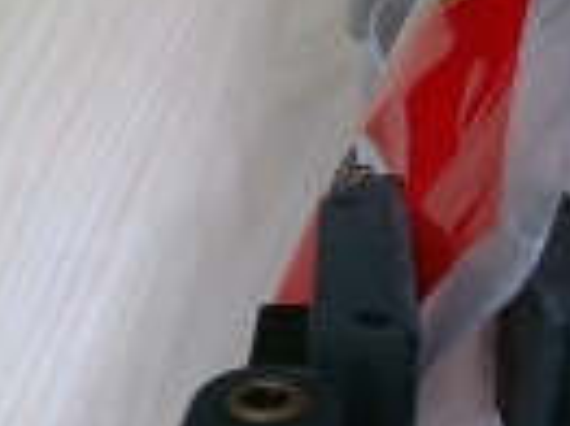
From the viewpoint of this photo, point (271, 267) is 37.8 cm away.
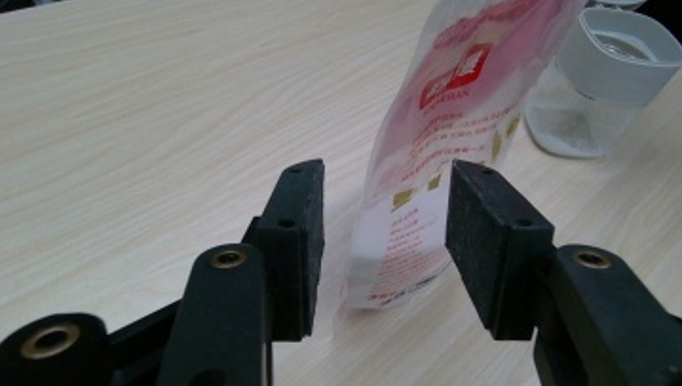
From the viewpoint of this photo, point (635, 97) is 30.2 cm away.
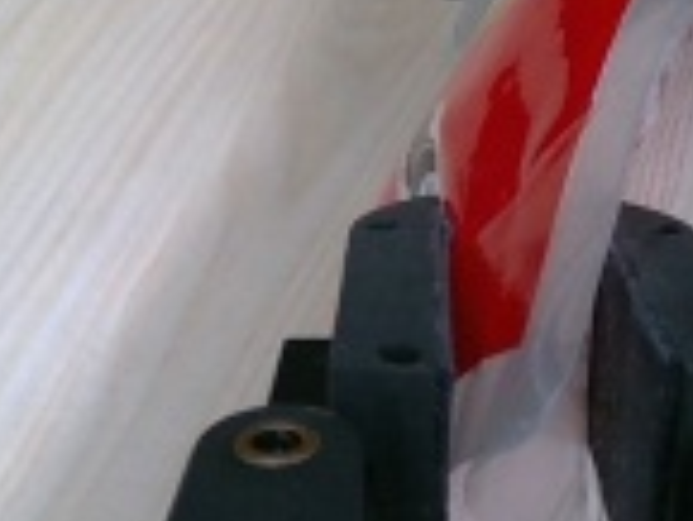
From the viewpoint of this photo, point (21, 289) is 32.6 cm away.
